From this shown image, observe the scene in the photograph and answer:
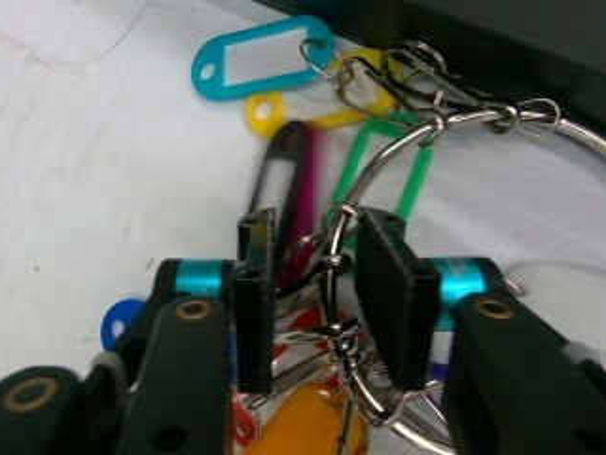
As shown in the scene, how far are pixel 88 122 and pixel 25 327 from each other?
76 millimetres

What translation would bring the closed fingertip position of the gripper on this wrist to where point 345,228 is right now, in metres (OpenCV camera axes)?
(0.008, -0.006, -0.023)

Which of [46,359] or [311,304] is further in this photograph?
[46,359]

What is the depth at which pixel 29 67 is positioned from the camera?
0.15m

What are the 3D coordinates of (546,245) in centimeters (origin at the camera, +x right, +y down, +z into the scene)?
(6.5, 0.5, 11.5)

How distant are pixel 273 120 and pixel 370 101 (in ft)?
0.10

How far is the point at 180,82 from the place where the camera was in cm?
13.8

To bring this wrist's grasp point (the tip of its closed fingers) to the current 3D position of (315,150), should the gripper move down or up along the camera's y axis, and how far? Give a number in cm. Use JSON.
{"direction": "up", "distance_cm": 3.0}

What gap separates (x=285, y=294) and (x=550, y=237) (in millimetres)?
74

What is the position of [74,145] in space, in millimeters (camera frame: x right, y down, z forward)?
(-82, -30, 142)

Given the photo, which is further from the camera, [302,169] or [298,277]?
[302,169]

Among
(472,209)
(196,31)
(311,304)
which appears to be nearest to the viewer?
(311,304)

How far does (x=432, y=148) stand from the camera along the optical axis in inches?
4.80

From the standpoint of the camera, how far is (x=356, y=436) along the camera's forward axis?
111mm

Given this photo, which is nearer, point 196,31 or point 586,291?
point 586,291

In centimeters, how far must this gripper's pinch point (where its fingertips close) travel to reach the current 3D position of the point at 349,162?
3.0

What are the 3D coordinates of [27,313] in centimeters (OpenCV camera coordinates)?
(-9.7, 3.0, 13.8)

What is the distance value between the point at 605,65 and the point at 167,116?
0.12m

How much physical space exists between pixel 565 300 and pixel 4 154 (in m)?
0.19

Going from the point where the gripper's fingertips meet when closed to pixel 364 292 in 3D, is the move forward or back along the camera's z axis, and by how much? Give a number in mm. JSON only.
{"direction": "back", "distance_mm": 22}

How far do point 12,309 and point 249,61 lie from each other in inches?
4.70

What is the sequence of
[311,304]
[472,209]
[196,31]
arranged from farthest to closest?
[196,31], [472,209], [311,304]

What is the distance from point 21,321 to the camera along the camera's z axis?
0.14 meters

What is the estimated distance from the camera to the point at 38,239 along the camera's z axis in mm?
140

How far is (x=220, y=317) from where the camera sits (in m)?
0.06

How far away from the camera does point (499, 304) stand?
0.229 ft

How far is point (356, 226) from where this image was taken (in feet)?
0.31
